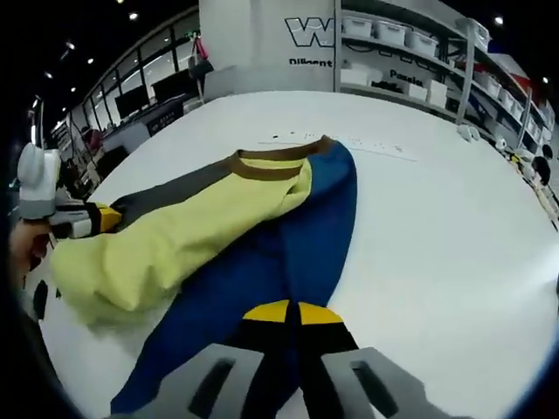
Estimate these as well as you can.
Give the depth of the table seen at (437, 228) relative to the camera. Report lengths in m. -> 0.158 m.
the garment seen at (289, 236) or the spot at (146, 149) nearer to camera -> The garment seen at (289, 236).
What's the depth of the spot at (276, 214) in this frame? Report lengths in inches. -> 5.7 in.
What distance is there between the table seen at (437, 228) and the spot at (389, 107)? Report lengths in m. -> 0.620 m.
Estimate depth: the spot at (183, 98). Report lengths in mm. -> 1551 mm.
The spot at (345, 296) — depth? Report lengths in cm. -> 12.3 cm.
